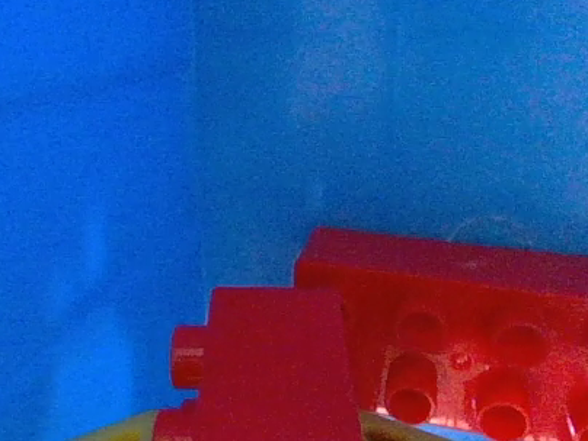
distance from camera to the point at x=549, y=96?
10.5cm
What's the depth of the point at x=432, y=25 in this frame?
10.5cm
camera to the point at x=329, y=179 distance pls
11.7cm
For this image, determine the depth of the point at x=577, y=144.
10.6cm
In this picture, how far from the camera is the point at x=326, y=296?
8.5cm
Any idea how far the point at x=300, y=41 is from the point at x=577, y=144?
5.4cm
